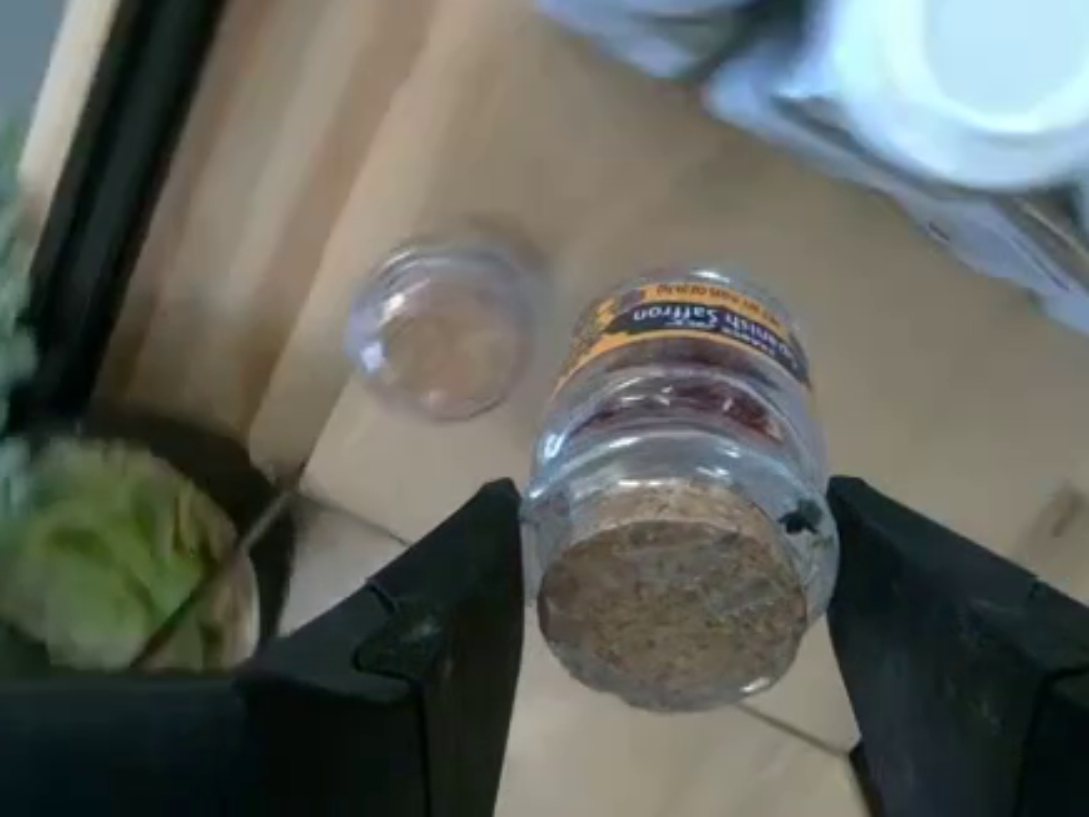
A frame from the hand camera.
the cork-topped saffron jar camera range = 8.3 cm
max dimension of the cork-topped saffron jar = 5.7 cm
the cork-topped saffron jar aperture needed = 3.4 cm
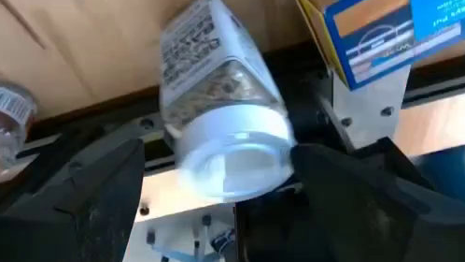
the white-lidded jar camera range = 10.8 cm
the white-lidded jar aperture needed = 5.0 cm
